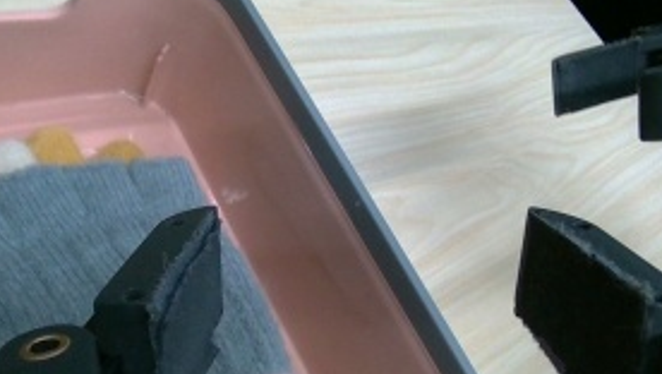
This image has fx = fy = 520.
1. Estimate depth: the spot at pixel 46,236.
0.163 m
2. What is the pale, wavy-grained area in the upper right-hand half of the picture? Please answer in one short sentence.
It is a light surface with a wood-grain pattern.
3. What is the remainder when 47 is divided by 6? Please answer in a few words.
The remainder is 5.
4. Which sits closer to the camera, pixel 593,360 or the tabletop at pixel 440,56, in this frame?
Pixel 593,360
5. How far is pixel 569,65 from me, looking through this camera?
0.219 m
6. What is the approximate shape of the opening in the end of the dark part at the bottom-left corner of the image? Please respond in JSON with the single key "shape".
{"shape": "round"}
7. If you measured straight from the spot at pixel 46,236 to the tabletop at pixel 440,56 with a ruler, what would you get?
0.348 m
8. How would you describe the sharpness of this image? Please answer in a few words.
Somewhat soft and slightly blurry.
